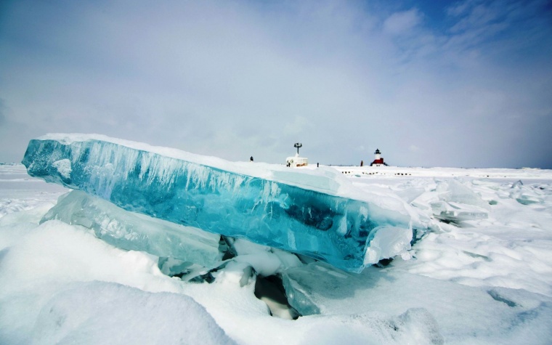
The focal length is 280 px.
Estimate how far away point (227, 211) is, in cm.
109.1
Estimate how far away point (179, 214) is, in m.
1.112
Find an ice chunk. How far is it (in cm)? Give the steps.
Position in the image: (217, 195)
Opposite edges: (28, 152), (409, 227)
Size in pixels = √((409 - 28)² + (227 - 152)²) = 388 px
Actual size ≈ 150.0 cm
Distance from the camera = focal length × actual size / size in pixels = 280 × 150.0 / 388 = 108.2 cm
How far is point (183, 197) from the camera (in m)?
1.102
